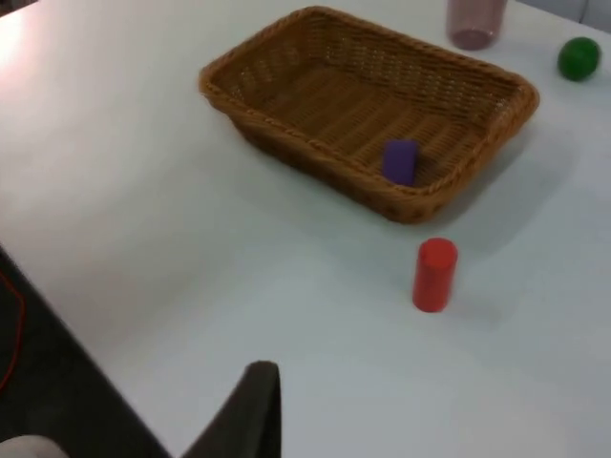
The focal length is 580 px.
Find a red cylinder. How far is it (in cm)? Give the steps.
Location: (434, 275)
Endpoints: (415, 271), (453, 278)
Apparent span = √((453 − 415)² + (278 − 271)²) = 39 px
Real span ≈ 2.7 cm
Distance = focal length × real span ÷ apparent span = 580 × 2.7 ÷ 39 = 40.2 cm
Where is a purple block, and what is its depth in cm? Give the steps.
Location: (400, 160)
Endpoints: (383, 160), (415, 164)
Apparent span = √((415 − 383)² + (164 − 160)²) = 32 px
Real span ≈ 2.9 cm
Distance = focal length × real span ÷ apparent span = 580 × 2.9 ÷ 32 = 52.6 cm
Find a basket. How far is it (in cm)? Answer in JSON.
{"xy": [298, 145], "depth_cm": 51.9}
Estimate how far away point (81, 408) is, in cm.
126.8
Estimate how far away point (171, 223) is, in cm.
54.8
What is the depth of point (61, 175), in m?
0.604
